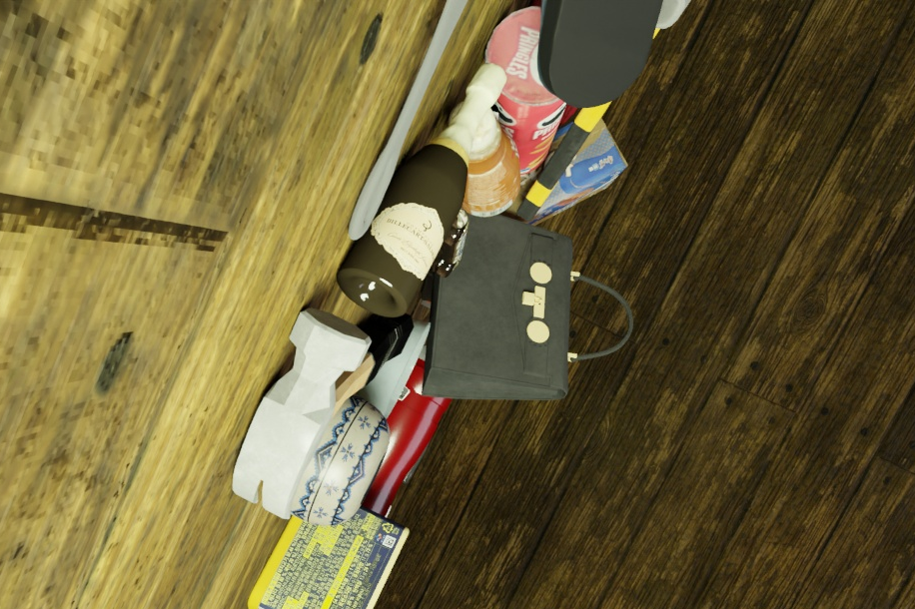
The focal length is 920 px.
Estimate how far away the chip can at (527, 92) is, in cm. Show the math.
Edges: (504, 17), (542, 162)
Real size parallel to the image plane ≈ 12.7 cm
Size in the image = √((542 - 504)² + (162 - 17)²) = 150 px
Distance from the camera = focal length · real size / size in the image = 920 · 12.7 / 150 = 77.9 cm
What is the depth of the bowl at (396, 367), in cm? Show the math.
Edges: (430, 323), (368, 403)
Real size parallel to the image plane ≈ 9.4 cm
Size in the image = √((430 - 368)² + (403 - 323)²) = 101 px
Distance from the camera = focal length · real size / size in the image = 920 · 9.4 / 101 = 85.6 cm
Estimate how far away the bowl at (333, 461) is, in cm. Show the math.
Edges: (371, 404), (311, 524)
Real size parallel to the image plane ≈ 10.7 cm
Size in the image = √((371 - 311)² + (524 - 404)²) = 134 px
Distance from the camera = focal length · real size / size in the image = 920 · 10.7 / 134 = 73.5 cm
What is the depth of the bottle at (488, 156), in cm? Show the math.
Edges: (494, 112), (483, 217)
Real size parallel to the image plane ≈ 8.0 cm
Size in the image = √((494 - 483)² + (217 - 112)²) = 106 px
Distance from the camera = focal length · real size / size in the image = 920 · 8.0 / 106 = 69.4 cm
